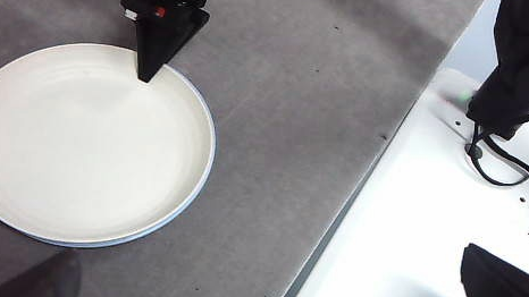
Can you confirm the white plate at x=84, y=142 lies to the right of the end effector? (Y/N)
N
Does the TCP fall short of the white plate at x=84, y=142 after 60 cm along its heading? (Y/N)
N
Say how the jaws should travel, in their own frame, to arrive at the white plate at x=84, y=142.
left by 17.2 cm / down by 9.7 cm / forward by 33.1 cm
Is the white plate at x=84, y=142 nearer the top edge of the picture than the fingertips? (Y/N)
Y
